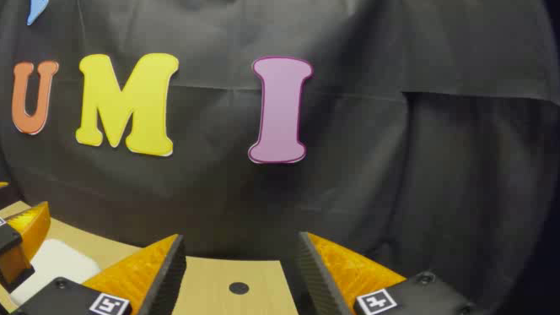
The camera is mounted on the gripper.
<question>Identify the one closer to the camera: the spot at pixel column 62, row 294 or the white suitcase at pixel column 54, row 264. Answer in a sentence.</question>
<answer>Checking the spot at pixel column 62, row 294 against the white suitcase at pixel column 54, row 264, the one with less depth is the spot at pixel column 62, row 294.</answer>
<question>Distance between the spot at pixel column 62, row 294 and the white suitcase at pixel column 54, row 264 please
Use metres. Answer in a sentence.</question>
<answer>Going straight from the spot at pixel column 62, row 294 to the white suitcase at pixel column 54, row 264 covers 0.791 meters.</answer>
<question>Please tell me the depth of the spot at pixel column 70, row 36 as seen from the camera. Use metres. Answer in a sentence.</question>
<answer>The depth at the spot at pixel column 70, row 36 is 0.601 meters.</answer>
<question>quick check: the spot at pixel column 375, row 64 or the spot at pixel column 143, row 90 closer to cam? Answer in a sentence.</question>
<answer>Of the spot at pixel column 143, row 90 and the spot at pixel column 375, row 64, the one nearer the lens is the spot at pixel column 143, row 90.</answer>
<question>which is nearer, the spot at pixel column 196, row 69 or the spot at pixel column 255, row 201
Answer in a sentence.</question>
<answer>Between the spot at pixel column 196, row 69 and the spot at pixel column 255, row 201, the one that comes first in depth is the spot at pixel column 196, row 69.</answer>
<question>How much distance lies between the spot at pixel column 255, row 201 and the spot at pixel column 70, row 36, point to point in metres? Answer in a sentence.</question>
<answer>Between the spot at pixel column 255, row 201 and the spot at pixel column 70, row 36, the distance is 0.821 meters.</answer>
